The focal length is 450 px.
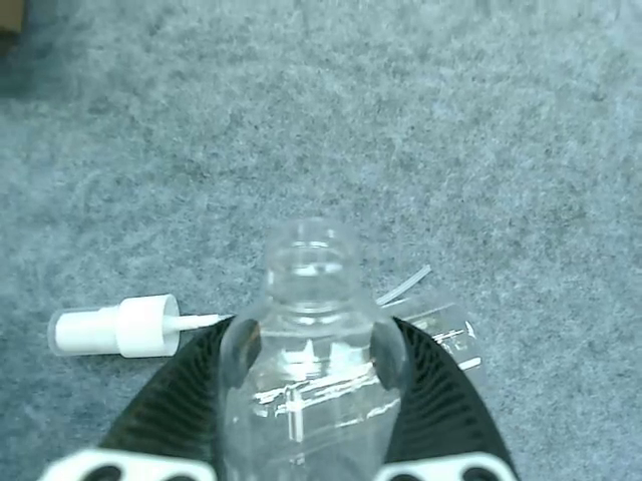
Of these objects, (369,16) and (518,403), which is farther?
(518,403)

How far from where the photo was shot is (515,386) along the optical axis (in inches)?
8.00

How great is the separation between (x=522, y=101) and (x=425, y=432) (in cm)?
14.6

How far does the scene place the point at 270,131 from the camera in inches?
6.73

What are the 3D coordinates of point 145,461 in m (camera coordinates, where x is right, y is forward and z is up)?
(-0.030, 0.073, -0.036)

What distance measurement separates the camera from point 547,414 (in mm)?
207

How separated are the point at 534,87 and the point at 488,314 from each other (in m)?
0.095

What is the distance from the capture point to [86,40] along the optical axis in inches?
6.22

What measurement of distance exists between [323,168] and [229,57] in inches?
2.07

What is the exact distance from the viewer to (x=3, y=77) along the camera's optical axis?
0.156 meters

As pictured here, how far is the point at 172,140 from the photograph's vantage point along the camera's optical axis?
16.7cm

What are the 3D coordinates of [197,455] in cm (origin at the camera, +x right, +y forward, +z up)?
(-2.4, 8.0, -3.8)

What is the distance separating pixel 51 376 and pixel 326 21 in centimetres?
17.2

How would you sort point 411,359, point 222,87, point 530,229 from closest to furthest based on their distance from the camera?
point 411,359 → point 222,87 → point 530,229

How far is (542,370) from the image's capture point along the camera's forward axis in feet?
0.667

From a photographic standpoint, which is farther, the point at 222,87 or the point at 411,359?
the point at 222,87

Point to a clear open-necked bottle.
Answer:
(311,301)

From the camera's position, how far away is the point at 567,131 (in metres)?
0.185
